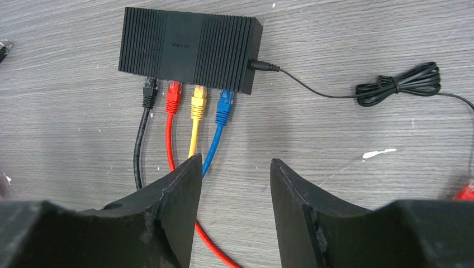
<question>how far ahead of the gripper tips is the black power lead seen at (417, 83) along its axis</question>
<answer>2.9 inches</answer>
<question>For alignment with the black power lead seen at (417, 83), is a left correction of the hand required?</question>
<answer>No</answer>
